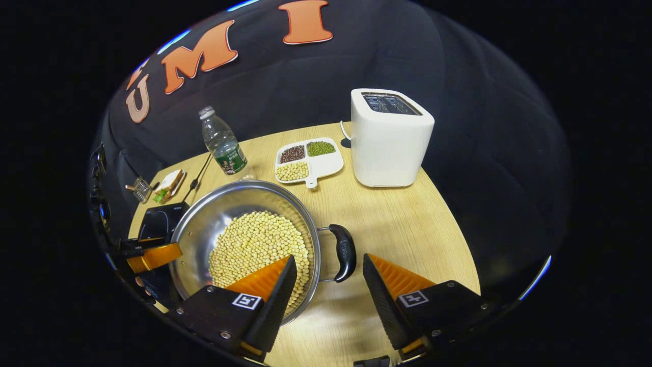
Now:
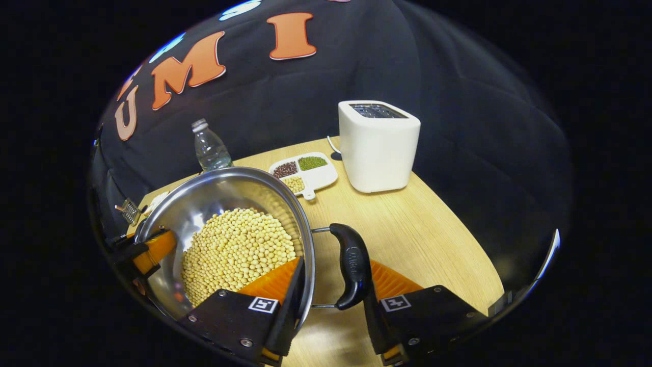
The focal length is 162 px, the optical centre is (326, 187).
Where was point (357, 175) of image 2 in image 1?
[362, 169]
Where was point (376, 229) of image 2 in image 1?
[371, 224]
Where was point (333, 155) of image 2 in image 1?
[343, 141]
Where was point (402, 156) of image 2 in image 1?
[410, 154]
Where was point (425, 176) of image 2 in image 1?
[434, 173]
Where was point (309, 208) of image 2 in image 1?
[311, 195]
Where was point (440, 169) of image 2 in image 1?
[453, 166]
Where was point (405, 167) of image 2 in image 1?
[413, 166]
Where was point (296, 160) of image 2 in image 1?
[305, 144]
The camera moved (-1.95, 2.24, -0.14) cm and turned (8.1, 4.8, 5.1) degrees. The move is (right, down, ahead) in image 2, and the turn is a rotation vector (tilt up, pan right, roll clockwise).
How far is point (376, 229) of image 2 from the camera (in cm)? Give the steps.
In image 1: (371, 224)
Lens distortion: too large to triangulate
Depth ≈ 24.9 cm
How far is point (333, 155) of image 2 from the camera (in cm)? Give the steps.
In image 1: (343, 141)
Lens distortion: too large to triangulate
Depth ≈ 45.3 cm
